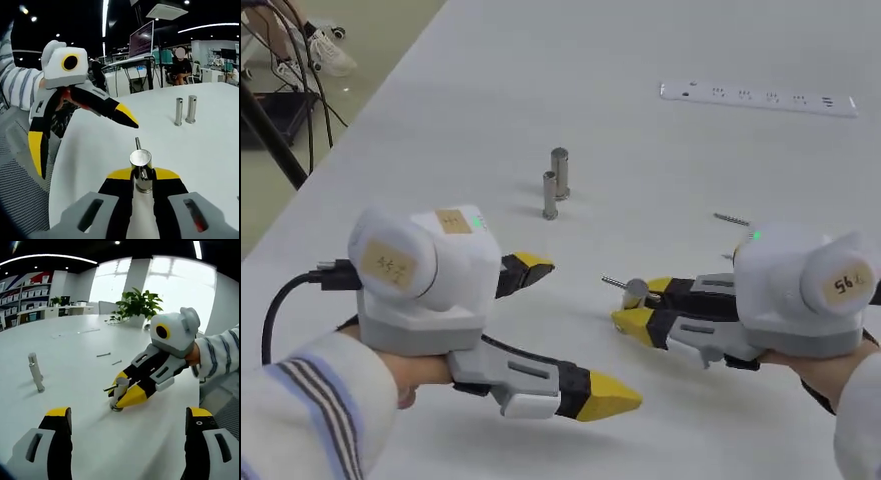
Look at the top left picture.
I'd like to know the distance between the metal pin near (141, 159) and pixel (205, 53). They're about 6382 mm apart.
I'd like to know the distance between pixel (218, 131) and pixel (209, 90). They're about 383 mm apart.
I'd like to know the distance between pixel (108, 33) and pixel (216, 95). They're about 4998 mm apart.
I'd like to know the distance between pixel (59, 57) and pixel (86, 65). They're about 51 mm apart.
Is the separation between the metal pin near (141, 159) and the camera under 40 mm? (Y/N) N
